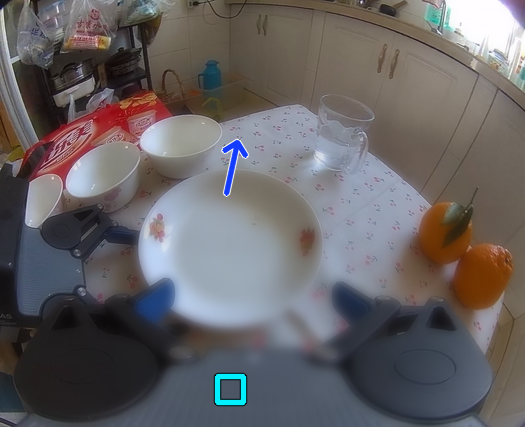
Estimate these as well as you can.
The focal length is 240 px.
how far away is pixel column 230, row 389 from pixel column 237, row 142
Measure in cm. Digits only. 37
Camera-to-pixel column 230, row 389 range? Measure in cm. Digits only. 4
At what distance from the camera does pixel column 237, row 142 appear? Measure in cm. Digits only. 38
